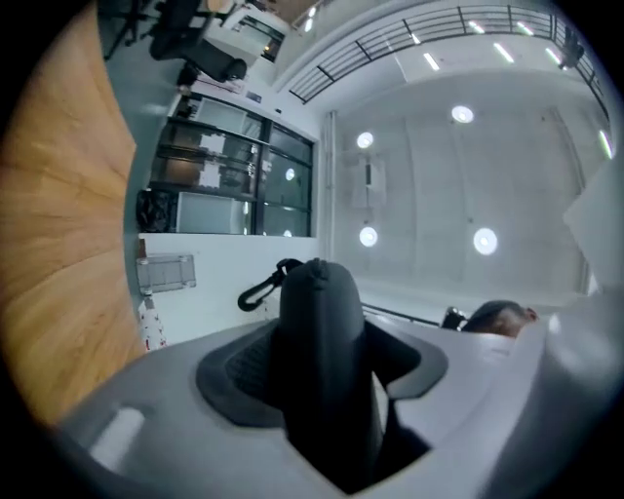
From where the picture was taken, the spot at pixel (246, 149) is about 293.5cm away.
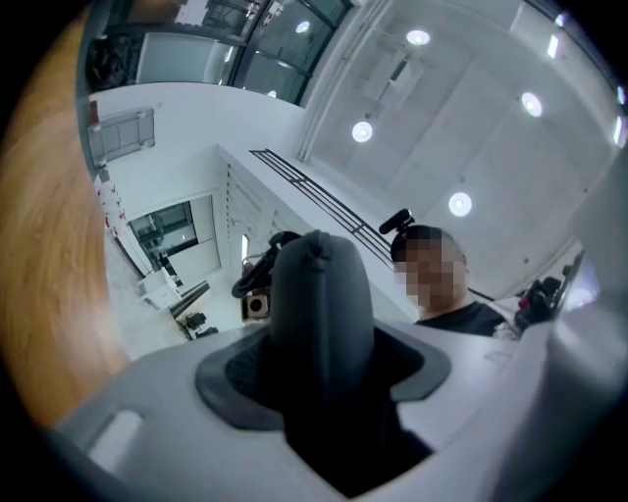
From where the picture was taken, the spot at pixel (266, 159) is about 264.9cm away.
